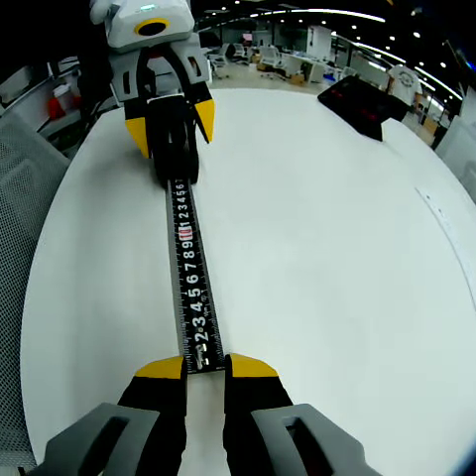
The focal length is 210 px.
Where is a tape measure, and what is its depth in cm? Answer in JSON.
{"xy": [202, 351], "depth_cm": 11.5}
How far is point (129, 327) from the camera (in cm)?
13.5
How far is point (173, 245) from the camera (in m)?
0.162
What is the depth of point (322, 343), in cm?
12.0
